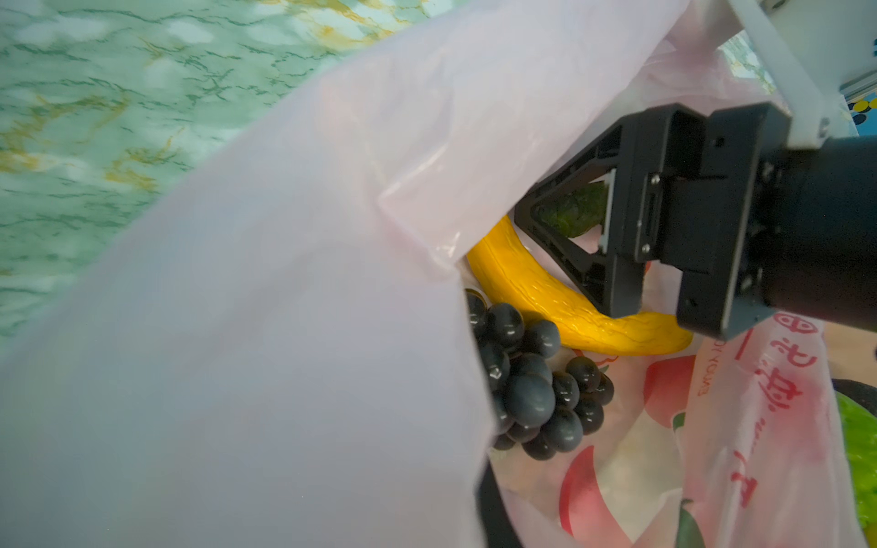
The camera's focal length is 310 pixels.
Can I get the width of the dark round fruit at (528, 398)?
Answer: I'd say 2.2 centimeters.
From this vantage point, how far off is the yellow fruit at (516, 282)?
Answer: I'd estimate 16.4 centimeters.
Report the depth value at the dark round fruit at (528, 398).
Answer: About 13.0 centimeters.
